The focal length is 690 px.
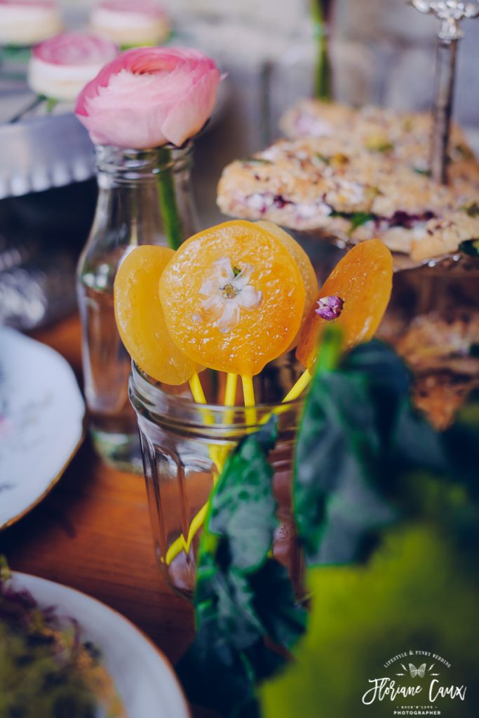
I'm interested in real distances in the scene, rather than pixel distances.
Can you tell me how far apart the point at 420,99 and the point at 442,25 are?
293mm

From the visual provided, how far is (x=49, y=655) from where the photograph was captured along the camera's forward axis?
266 mm

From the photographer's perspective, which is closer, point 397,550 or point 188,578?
point 397,550

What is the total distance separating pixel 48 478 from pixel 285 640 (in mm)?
183

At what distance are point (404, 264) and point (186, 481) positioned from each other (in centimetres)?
17

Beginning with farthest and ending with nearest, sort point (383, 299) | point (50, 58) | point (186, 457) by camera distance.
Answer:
1. point (50, 58)
2. point (186, 457)
3. point (383, 299)

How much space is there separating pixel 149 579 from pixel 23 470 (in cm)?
10

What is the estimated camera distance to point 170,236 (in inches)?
16.2

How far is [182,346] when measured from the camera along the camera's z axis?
29cm

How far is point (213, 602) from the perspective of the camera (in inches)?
10.3

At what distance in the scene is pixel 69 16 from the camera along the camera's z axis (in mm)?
805

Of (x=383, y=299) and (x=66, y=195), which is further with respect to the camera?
(x=66, y=195)

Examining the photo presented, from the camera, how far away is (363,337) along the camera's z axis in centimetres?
25

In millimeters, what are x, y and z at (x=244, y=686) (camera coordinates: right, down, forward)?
(2, 126, 265)

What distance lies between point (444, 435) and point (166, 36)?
1.88ft

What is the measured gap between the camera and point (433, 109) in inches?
17.5

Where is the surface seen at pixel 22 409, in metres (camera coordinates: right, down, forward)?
(-0.15, 0.03, 0.46)

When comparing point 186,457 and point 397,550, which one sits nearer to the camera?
point 397,550

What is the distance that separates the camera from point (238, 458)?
25cm

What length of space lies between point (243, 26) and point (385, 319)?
1.33ft

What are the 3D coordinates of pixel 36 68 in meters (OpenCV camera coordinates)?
(-0.16, -0.23, 0.54)

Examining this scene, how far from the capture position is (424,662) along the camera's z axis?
22 cm

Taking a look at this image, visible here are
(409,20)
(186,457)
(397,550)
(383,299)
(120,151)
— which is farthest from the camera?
(409,20)
